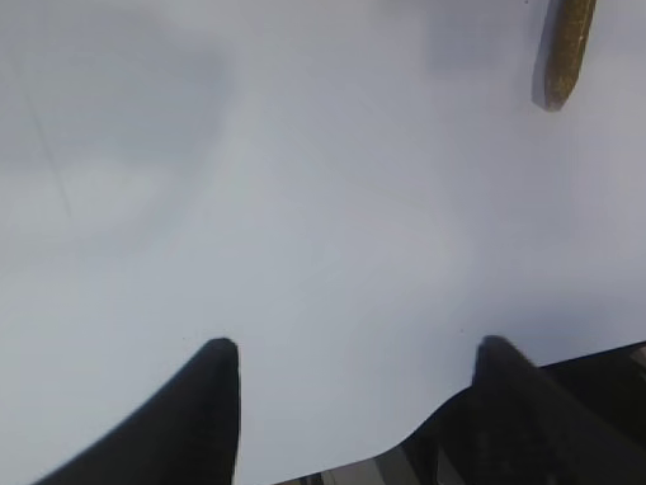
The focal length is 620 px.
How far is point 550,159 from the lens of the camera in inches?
11.13

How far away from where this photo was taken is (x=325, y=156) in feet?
0.88

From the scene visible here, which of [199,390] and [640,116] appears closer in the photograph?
[199,390]

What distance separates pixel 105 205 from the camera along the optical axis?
262 mm

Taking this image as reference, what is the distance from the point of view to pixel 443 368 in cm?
30.2

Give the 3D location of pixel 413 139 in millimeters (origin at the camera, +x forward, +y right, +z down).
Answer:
(272, 40, -46)

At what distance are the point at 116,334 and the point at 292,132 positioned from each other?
116 millimetres

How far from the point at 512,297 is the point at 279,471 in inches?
5.44

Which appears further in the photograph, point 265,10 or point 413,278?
point 413,278

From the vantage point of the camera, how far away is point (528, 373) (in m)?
0.10

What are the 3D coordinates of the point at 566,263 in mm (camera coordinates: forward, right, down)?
(297, 117, 10)

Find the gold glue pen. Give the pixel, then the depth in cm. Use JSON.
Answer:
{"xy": [575, 15], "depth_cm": 25.8}

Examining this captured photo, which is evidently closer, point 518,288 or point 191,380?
point 191,380

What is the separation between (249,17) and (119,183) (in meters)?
0.09

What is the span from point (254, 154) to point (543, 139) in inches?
5.15

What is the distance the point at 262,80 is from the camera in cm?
25.7

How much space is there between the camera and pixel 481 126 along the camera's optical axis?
27.4cm

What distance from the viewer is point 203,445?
0.10m
